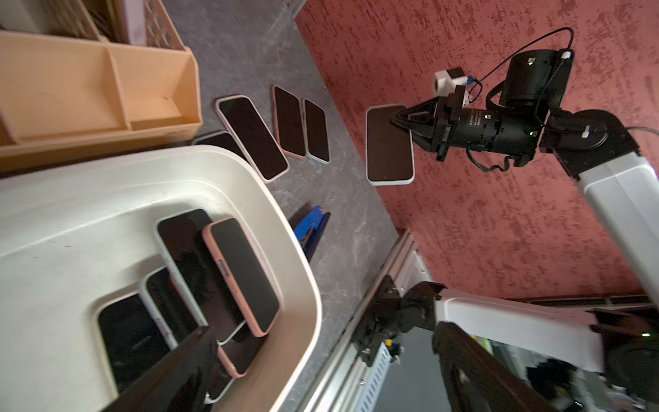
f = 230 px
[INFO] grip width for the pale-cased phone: 7.5 centimetres
